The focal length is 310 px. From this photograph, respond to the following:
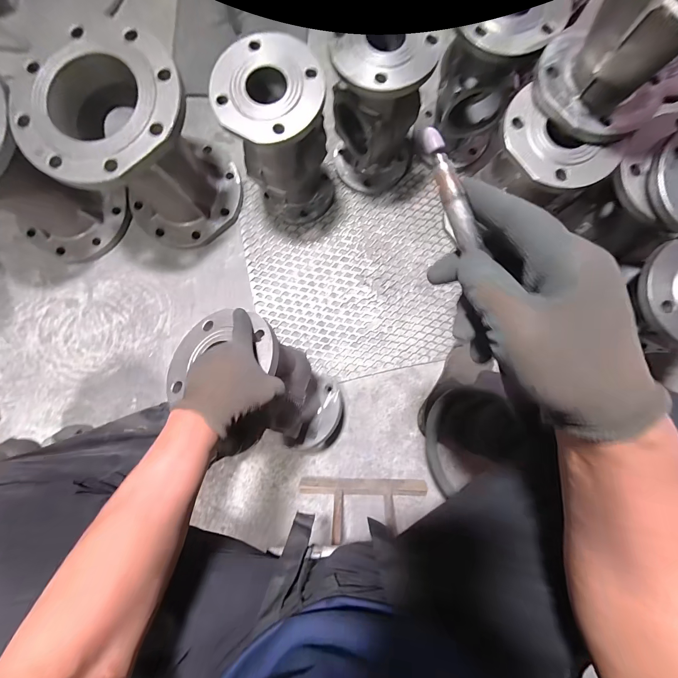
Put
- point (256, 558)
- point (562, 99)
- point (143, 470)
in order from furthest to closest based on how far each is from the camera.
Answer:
point (562, 99) → point (256, 558) → point (143, 470)

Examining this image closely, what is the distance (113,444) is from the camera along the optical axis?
0.44 meters

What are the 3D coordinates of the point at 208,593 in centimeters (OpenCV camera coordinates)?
(-14.8, 28.8, 34.6)

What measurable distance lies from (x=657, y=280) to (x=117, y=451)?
806 millimetres

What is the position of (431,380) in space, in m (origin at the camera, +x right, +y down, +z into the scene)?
(0.224, 0.102, 0.743)

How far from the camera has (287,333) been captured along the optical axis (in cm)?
75.6

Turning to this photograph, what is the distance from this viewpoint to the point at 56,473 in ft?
1.09

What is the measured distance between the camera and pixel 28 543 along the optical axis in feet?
1.00

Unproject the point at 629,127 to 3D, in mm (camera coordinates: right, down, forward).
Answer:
(422, -306, 443)

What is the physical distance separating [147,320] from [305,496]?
0.59 meters

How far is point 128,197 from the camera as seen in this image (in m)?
0.76

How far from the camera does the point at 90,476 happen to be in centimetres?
36.8

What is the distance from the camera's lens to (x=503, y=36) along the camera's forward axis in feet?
1.56

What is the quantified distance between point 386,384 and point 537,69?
0.61 meters

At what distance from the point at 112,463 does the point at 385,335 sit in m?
0.56

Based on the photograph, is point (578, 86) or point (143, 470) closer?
point (143, 470)

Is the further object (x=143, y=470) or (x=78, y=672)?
(x=143, y=470)

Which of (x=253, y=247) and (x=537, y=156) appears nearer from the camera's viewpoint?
(x=537, y=156)

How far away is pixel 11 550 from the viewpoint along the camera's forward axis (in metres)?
0.29

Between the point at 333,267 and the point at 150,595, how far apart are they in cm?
66.0

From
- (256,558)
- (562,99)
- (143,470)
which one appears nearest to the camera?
(143,470)

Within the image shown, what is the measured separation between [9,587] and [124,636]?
155 millimetres

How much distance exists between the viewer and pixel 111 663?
0.23m
